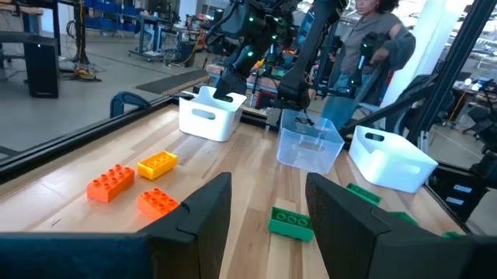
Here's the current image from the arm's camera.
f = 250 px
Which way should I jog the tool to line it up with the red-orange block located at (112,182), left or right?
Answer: left
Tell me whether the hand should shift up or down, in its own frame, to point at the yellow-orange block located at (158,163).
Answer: down
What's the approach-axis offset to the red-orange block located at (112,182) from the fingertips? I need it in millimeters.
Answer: 214mm
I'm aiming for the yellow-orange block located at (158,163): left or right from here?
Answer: left
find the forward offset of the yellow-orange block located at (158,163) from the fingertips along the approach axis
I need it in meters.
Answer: 0.285m
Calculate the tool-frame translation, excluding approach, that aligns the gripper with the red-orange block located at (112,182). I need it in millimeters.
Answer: left 204mm, down 119mm
